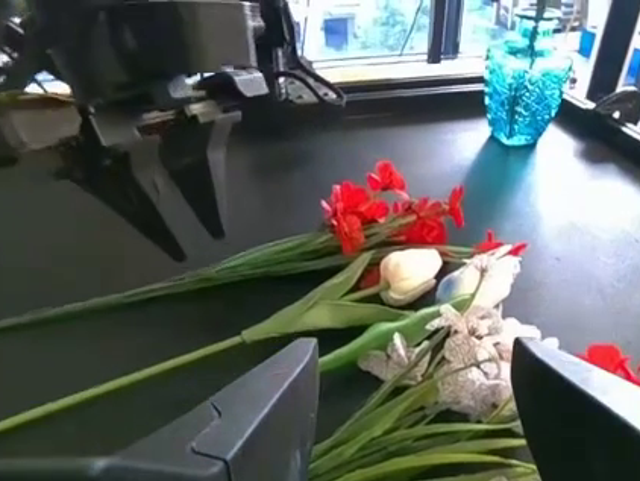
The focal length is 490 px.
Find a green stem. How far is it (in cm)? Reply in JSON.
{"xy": [61, 404], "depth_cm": 25.2}
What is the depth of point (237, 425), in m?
0.066
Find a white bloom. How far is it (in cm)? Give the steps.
Pixel: (408, 266)
Edge pixels: (381, 277), (434, 277)
Apparent size = 434 - 381 = 53 px
True size ~ 3.3 cm
Depth = focal length * true size / apparent size = 490 * 3.3 / 53 = 30.5 cm
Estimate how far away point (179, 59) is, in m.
0.236
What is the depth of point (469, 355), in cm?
21.8
